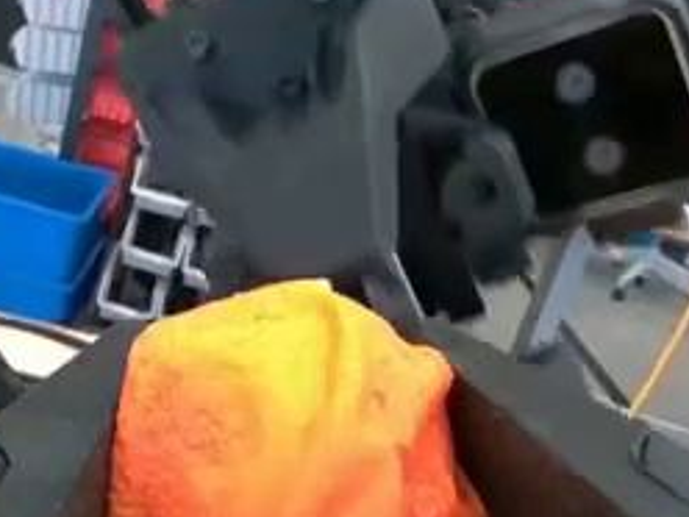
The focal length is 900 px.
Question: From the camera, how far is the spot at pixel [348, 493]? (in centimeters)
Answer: Approximately 7.8cm.

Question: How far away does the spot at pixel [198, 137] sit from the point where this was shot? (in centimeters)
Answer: Approximately 16.1cm.

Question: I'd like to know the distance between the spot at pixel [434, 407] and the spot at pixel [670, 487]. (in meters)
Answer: Approximately 0.023m.

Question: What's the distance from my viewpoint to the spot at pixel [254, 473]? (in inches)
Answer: Approximately 3.0in.

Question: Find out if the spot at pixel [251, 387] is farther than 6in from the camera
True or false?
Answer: False.

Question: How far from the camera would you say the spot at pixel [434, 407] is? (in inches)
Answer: Approximately 3.5in.

